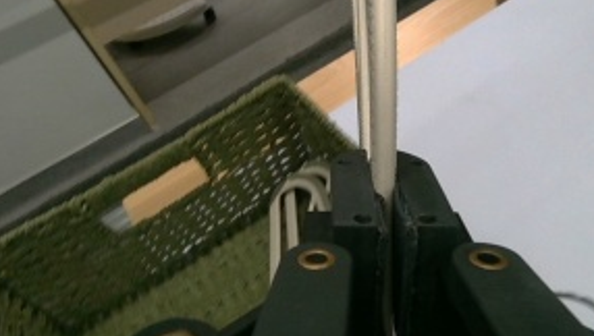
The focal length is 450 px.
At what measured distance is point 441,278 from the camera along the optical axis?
0.254ft

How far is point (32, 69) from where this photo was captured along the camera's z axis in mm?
1287

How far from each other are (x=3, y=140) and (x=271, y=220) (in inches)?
49.71

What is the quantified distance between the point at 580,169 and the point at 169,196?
1.321ft

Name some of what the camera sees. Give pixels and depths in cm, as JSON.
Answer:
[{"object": "basket", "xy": [46, 287], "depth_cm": 35.5}, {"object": "bar", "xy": [379, 38], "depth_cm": 8.1}]

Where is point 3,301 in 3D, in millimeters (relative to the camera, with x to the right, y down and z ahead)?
(-200, 92, 324)

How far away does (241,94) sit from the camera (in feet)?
5.197

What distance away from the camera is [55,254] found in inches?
13.45

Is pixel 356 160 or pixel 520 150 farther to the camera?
pixel 520 150

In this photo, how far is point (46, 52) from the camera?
128.3 cm

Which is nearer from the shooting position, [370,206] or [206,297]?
[370,206]

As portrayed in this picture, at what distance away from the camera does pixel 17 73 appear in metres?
1.274

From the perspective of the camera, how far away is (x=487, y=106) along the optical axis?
440mm

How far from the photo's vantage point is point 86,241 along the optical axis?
1.143 feet

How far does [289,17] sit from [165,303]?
162.0 centimetres

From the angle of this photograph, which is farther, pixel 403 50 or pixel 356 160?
pixel 403 50

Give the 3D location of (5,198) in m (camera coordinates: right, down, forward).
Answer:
(-0.889, 0.092, 1.442)
